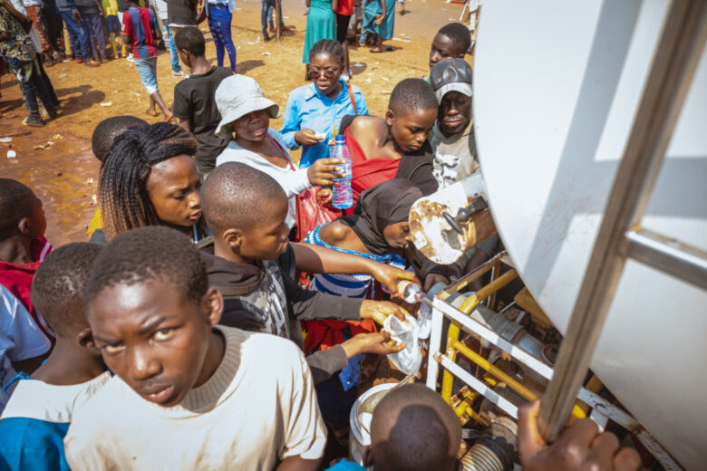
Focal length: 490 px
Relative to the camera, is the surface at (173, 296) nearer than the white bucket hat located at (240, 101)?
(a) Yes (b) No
a
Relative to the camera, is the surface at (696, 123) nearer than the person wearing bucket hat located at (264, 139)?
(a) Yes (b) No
a
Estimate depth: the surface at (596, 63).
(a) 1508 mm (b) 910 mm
b
